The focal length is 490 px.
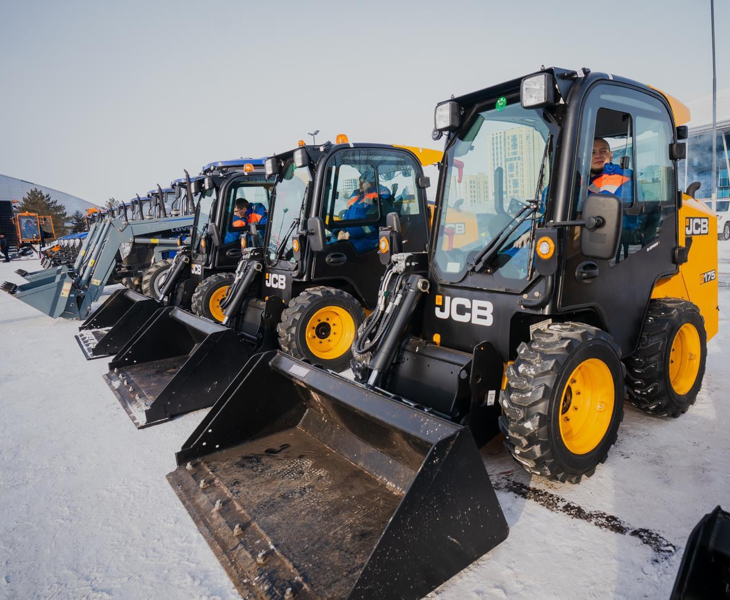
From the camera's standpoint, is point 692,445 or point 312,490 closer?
point 312,490

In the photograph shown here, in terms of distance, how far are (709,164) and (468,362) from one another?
33.6 m

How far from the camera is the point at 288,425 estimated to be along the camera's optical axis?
11.3 feet

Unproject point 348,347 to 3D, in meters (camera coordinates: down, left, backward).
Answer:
(0.54, 0.18, -5.53)

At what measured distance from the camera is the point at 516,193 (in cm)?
309

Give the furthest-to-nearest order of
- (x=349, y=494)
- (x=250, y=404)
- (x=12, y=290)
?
(x=12, y=290) → (x=250, y=404) → (x=349, y=494)

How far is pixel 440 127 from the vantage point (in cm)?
338

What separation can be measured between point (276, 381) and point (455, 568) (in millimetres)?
1673

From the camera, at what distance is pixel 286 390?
3.41 meters

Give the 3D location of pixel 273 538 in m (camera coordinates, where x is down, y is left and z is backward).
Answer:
(1.14, 0.44, -2.38)

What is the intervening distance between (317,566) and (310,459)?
0.89 meters

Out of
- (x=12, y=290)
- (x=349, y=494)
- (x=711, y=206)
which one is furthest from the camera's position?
(x=711, y=206)

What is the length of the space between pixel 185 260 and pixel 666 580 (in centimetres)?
737

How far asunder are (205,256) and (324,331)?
11.3ft

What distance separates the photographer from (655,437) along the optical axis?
3.55 metres

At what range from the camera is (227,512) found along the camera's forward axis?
2.58 m

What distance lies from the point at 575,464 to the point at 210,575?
6.66ft

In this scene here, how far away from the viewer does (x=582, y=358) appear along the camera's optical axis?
2750 millimetres

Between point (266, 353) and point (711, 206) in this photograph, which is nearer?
point (266, 353)

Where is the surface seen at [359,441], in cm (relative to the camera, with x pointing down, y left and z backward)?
(87, 4, -304)

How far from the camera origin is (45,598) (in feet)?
7.52

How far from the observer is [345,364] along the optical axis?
5.52 meters
